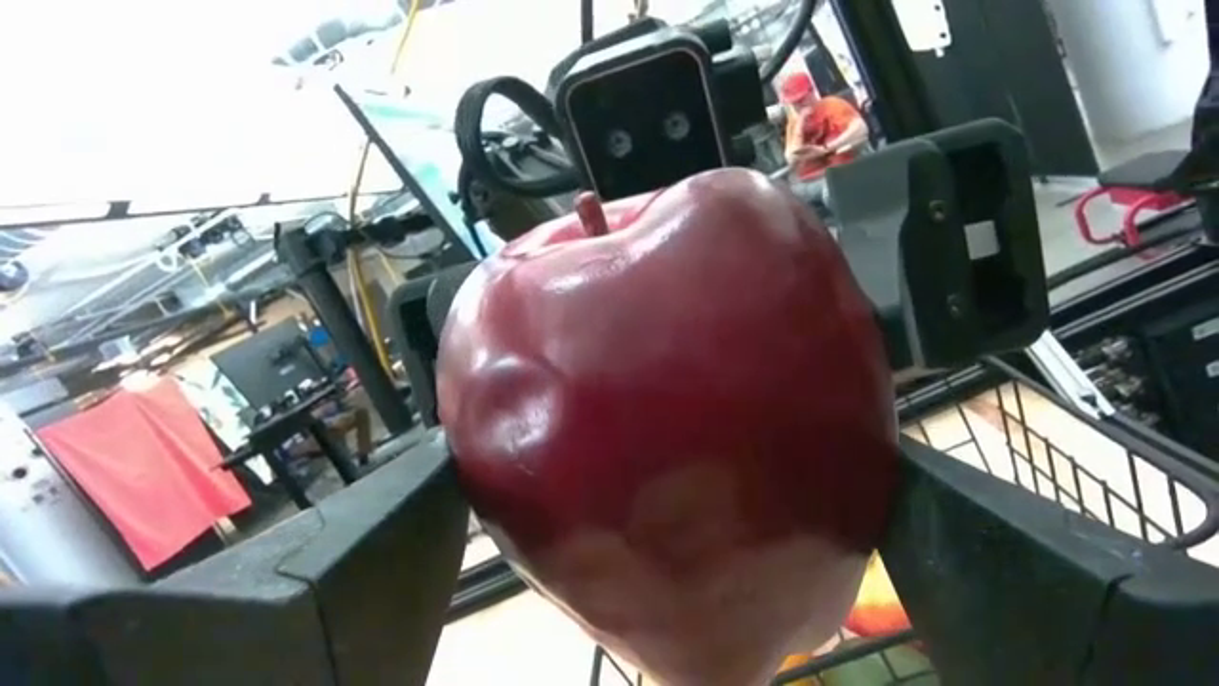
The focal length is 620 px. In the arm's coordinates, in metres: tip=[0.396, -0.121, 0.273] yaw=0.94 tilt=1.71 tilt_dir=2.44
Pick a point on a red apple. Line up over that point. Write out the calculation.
Red apple: at (667, 387)
Spot straight below the gripper: (671, 456)
Gap right in the picture ≈ 0.006 m
Gap up in the picture ≈ -0.028 m (measured parallel to the ground, though from here the point appears above the landing spot)
Picture right, in the arm's axes = (cos(yaw), sin(yaw)) = (cos(0.94), sin(0.94)) = (0.590, 0.808)
Picture up, in the arm's axes = (-sin(yaw), cos(yaw)) = (-0.808, 0.590)
Move = gap right * picture right + gap up * picture up = 0.006 * (0.590, 0.808) + (-0.028) * (-0.808, 0.590) = (0.026, -0.012) m
Target = tip + move = (0.396, -0.121) + (0.026, -0.012) = (0.422, -0.133) m
Length of the move = sqrt(0.026^2 + (-0.012)^2) = 0.029 m
Lined up already (within 0.02 m)? 0.029 >= 0.02, so no
